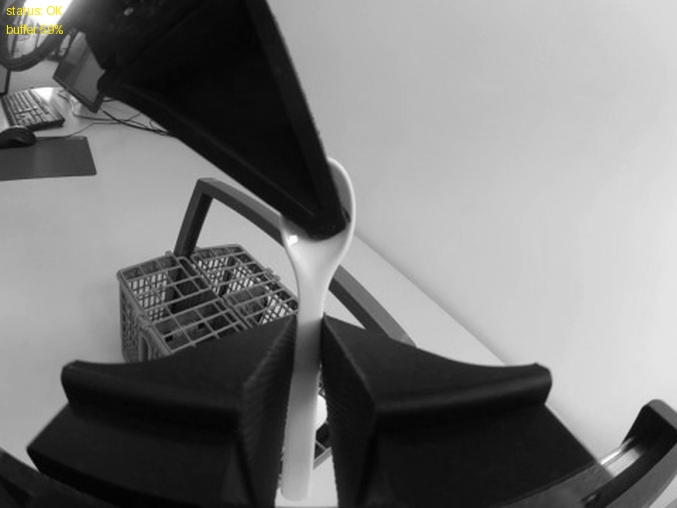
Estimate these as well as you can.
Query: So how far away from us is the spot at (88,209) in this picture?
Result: 0.428 metres.
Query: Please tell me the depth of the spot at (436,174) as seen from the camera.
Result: 0.681 metres.
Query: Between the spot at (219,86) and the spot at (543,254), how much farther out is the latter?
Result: 0.488 metres.
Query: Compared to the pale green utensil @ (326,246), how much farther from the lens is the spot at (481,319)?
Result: 0.557 metres.
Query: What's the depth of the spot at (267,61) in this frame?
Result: 0.067 metres.
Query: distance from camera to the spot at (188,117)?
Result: 0.074 metres.
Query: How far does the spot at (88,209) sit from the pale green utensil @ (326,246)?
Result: 0.543 metres.
